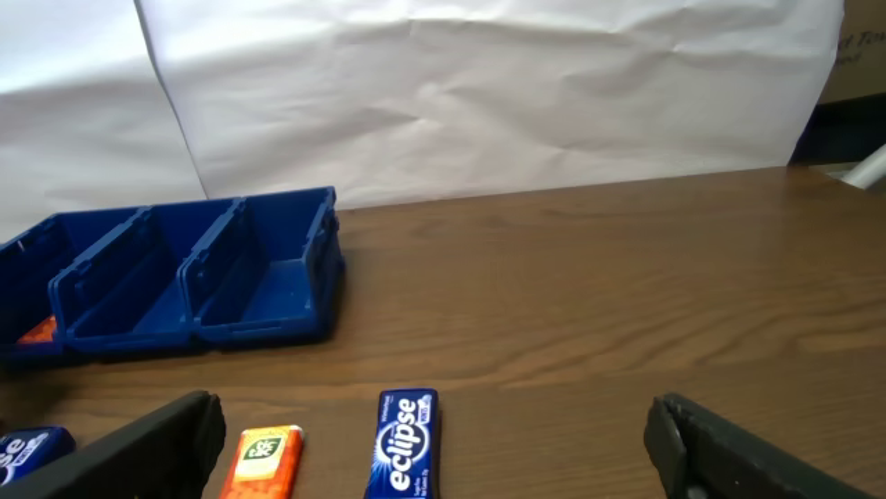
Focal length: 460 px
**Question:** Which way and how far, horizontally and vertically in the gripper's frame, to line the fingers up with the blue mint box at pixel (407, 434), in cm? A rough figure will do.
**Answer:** 2 centimetres left, 15 centimetres down

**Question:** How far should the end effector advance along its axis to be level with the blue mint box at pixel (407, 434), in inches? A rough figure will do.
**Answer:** 4 inches

